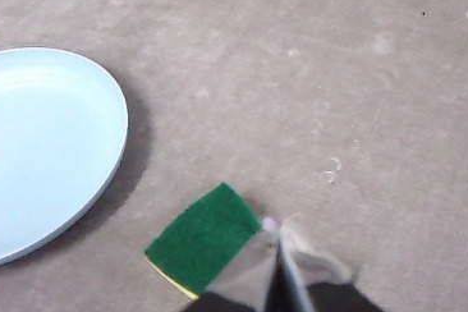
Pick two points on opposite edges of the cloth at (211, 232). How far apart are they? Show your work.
Real span: about 6.6 cm
Endpoints: (167, 277), (244, 200)
Span in pixels = sqrt((244 - 167)^2 + (277 - 200)^2) = 109 px
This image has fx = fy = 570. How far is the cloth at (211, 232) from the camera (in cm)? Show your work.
Depth = focal length * real span / span in pixels = 570 * 6.6 / 109 = 34.5 cm
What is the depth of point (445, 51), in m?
0.485
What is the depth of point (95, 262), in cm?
38.4
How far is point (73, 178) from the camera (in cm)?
42.2
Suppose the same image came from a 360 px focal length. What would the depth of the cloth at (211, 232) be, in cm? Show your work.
Depth = focal length * real span / span in pixels = 360 * 6.6 / 109 = 21.8 cm
